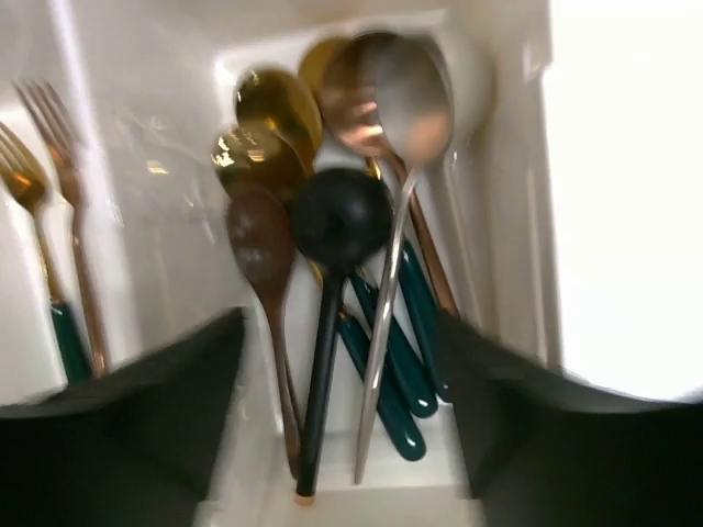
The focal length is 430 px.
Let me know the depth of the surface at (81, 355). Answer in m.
0.244
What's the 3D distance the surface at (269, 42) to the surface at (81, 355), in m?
0.199
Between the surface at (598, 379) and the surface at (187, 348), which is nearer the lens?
surface at (187, 348)
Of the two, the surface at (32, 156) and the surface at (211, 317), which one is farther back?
surface at (32, 156)
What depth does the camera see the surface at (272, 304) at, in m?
0.210
